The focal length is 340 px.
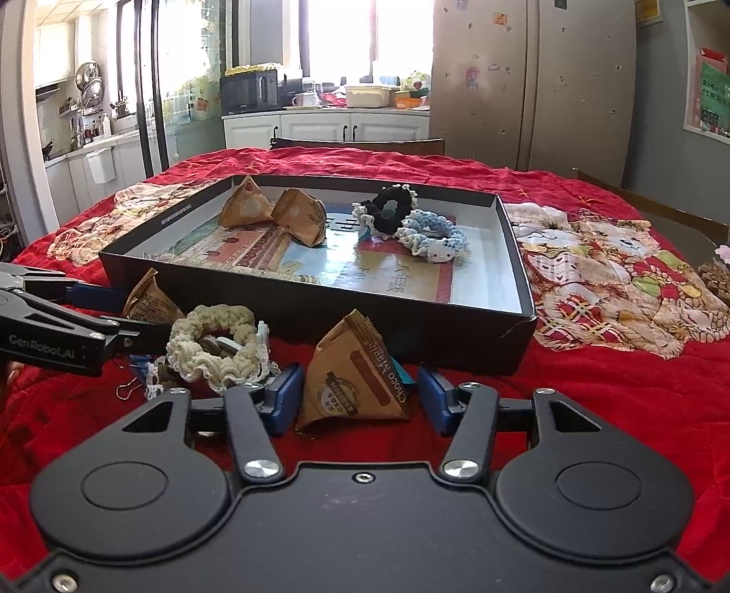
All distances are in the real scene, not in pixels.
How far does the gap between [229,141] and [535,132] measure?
183.7 centimetres

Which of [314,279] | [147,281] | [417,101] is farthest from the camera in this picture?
[417,101]

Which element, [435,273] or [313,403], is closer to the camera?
[313,403]

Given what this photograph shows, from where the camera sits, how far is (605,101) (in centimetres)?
98.7

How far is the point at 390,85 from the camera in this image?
6.042 ft

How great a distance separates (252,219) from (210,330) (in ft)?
0.56

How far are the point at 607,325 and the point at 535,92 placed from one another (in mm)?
1314

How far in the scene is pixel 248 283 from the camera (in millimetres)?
186

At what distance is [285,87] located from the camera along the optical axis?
5.956ft

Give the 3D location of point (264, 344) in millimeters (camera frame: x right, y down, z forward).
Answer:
(-52, 30, 172)

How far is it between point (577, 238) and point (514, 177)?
242mm

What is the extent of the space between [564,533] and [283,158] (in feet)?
2.27

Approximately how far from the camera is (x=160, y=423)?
2.82 inches

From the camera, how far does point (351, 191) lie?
14.38 inches

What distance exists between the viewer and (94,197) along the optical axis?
240.7 cm

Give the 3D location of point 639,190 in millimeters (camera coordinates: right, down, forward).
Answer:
(1178, -411, 1043)

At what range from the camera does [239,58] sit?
196.1 centimetres

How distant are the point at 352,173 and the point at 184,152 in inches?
75.34

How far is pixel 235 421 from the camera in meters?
0.07

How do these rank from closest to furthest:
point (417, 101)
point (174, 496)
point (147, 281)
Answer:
point (174, 496)
point (147, 281)
point (417, 101)

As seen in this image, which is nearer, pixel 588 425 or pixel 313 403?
pixel 588 425

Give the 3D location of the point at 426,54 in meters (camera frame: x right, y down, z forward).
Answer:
(0.404, -1.469, 1.752)
